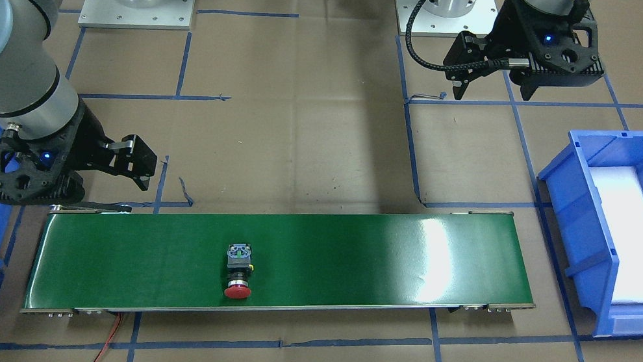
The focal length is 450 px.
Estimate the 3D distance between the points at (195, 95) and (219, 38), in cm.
16.3
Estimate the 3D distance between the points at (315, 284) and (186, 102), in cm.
47.9
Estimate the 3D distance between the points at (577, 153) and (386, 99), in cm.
38.3
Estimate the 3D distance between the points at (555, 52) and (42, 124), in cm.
49.5
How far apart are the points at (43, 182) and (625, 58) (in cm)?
120.7
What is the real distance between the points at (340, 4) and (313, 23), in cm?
8.7
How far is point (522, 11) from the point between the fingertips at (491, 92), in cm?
16.5
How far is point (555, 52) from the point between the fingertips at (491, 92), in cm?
17.5
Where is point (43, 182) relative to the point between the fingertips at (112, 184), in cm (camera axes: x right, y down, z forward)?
1.8, -2.1, -17.8
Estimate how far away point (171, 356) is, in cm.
71.7
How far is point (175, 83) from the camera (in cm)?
98.2
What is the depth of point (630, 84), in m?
1.038
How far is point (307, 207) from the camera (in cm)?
85.3
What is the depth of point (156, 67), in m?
0.993
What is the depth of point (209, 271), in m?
0.720
